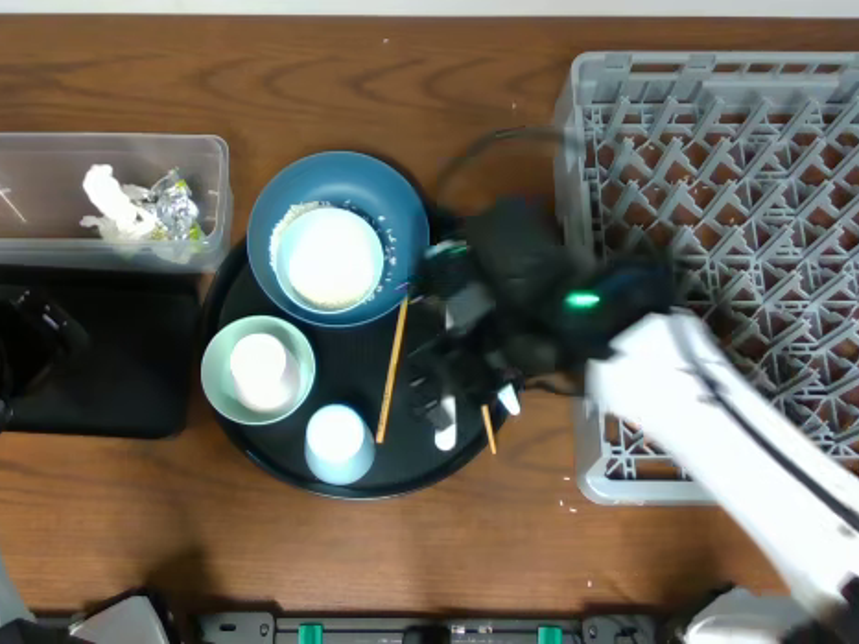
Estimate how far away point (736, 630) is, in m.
0.597
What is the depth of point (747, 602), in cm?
63.8
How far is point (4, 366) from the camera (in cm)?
62.9
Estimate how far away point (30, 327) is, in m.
0.666
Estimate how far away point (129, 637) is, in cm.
63.2
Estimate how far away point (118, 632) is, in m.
0.618
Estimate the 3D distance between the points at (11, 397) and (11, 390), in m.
0.007
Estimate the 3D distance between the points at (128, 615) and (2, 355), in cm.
22.2
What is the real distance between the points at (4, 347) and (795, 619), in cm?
57.8
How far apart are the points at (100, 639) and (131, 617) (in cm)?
8.0
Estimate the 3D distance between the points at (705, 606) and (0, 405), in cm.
58.9
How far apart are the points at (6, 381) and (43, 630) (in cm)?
27.7
